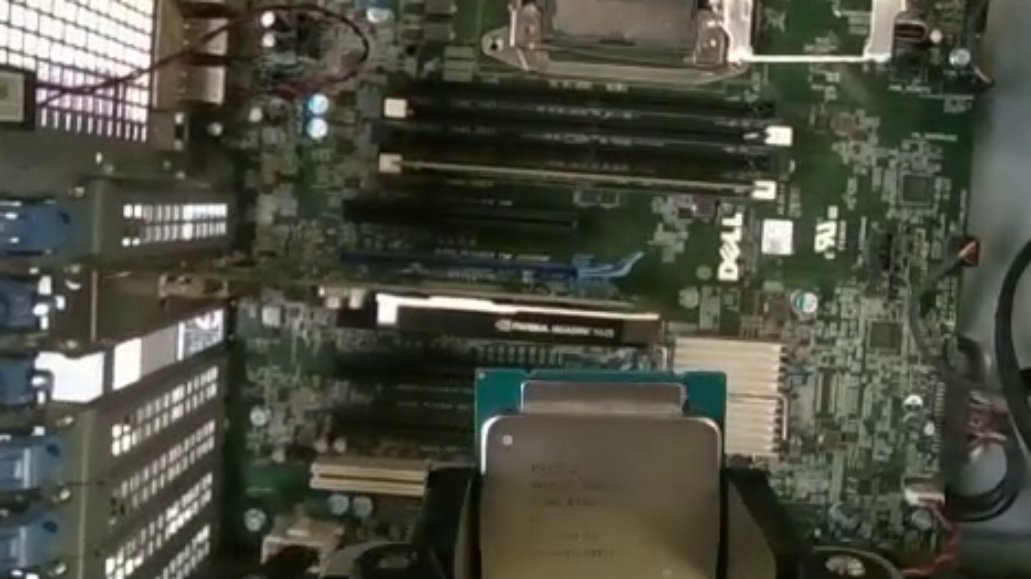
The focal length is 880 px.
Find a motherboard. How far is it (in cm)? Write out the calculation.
Position in the image: (610, 89)
Opposite edges: (224, 135), (968, 159)
Size in pixels = sqrt((968 - 224)^2 + (159 - 135)^2) = 744 px
Real size: about 29.3 cm
Depth = focal length * real size / size in pixels = 880 * 29.3 / 744 = 34.7 cm
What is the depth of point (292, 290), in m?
0.279
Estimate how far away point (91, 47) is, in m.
0.262
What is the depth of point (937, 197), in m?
0.345
